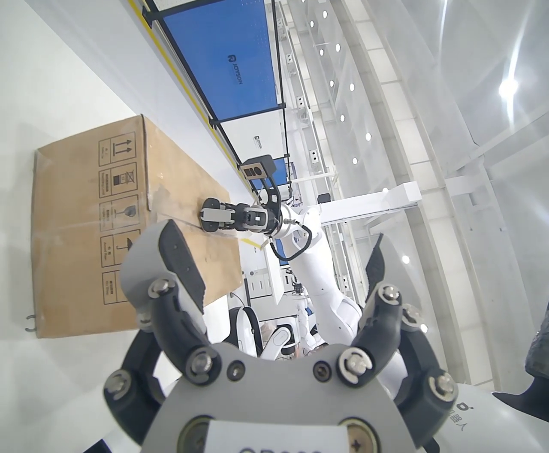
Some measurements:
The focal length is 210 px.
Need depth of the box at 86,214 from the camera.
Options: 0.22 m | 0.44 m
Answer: 0.22 m
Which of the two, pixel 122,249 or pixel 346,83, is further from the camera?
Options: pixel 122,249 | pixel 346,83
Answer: pixel 346,83
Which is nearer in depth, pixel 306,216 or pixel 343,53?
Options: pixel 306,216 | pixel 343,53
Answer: pixel 306,216
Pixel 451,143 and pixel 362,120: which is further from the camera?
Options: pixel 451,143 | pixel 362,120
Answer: pixel 362,120
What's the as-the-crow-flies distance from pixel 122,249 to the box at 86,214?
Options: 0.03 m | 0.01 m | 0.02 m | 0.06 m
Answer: 0.06 m
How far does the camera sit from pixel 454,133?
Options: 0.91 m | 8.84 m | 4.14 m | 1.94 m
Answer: 4.14 m
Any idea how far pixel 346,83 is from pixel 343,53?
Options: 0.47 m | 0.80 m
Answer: 0.80 m
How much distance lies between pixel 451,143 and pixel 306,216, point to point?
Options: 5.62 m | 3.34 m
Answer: 5.62 m
